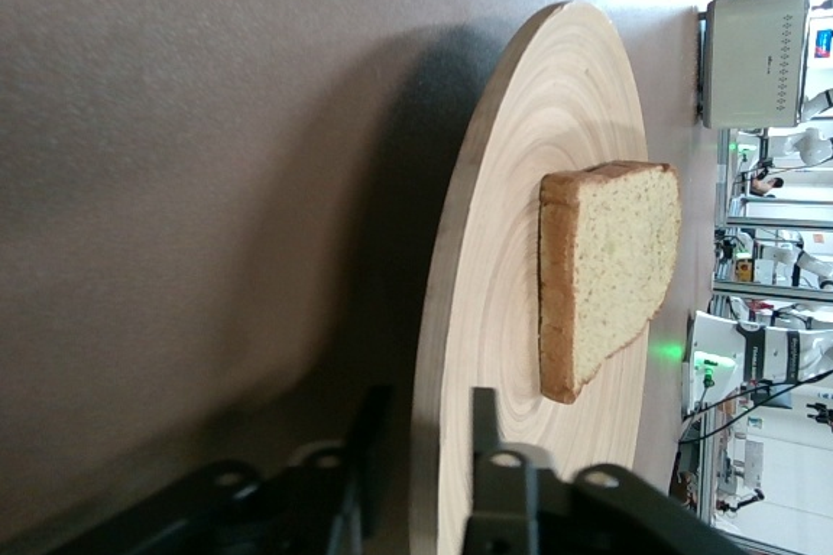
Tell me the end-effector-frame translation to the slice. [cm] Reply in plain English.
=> 8.6 cm right, 5.8 cm up and 13.6 cm forward, relative to the hand.
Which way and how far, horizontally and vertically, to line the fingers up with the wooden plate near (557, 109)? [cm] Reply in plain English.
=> It needs 5.1 cm right and 10.9 cm up.
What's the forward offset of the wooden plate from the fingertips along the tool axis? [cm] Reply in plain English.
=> Still 10.0 cm.
